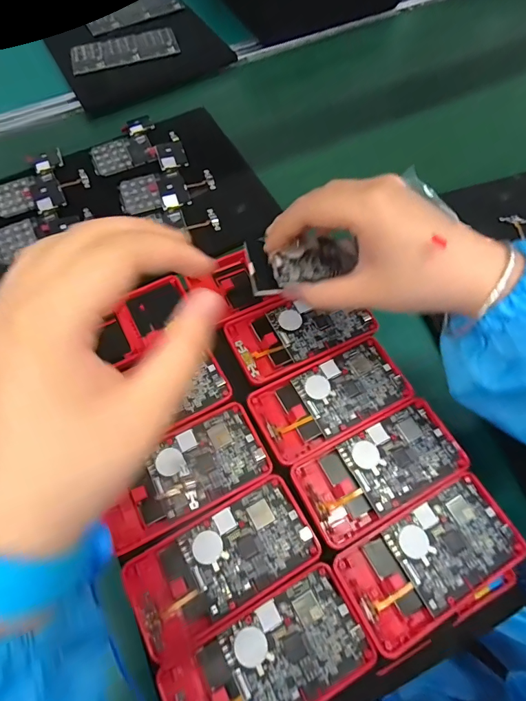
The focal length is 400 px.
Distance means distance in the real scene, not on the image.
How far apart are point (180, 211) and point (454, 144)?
36.09 inches

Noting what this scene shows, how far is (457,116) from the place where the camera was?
1.020 metres

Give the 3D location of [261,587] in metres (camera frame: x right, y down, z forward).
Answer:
(-0.001, 0.152, 0.257)

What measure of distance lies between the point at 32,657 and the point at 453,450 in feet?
0.899

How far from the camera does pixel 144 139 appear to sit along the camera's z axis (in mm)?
552

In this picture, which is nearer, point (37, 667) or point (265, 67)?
point (37, 667)

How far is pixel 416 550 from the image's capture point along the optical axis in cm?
26.4

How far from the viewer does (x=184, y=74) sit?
0.632 metres

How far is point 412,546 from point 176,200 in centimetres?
44.0

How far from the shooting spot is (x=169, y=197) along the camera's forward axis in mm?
492

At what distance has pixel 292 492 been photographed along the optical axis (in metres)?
0.278

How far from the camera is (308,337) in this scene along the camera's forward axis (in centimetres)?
33.7

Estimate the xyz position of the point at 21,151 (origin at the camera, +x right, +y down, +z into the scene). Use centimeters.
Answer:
(-35.5, -29.2, 58.8)

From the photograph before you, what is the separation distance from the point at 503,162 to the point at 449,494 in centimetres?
122.5

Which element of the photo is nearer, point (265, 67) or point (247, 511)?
point (247, 511)

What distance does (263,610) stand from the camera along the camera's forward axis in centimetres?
25.2

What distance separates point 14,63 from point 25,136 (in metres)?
0.524

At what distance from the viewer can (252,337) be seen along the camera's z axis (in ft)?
1.103

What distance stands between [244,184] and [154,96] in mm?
289

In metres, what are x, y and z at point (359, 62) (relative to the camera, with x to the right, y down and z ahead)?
(0.196, -0.585, 0.811)

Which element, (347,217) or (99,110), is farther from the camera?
(99,110)

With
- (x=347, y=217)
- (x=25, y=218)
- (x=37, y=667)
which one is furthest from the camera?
(x=25, y=218)

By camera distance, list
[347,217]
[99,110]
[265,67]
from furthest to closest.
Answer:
[265,67] → [99,110] → [347,217]
